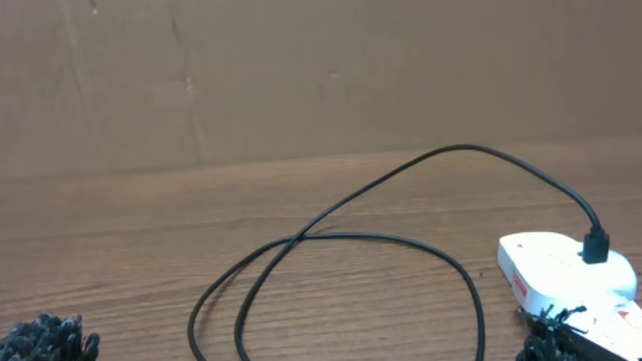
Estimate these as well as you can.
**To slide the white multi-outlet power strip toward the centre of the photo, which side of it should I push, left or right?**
right

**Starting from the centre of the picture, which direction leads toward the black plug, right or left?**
right

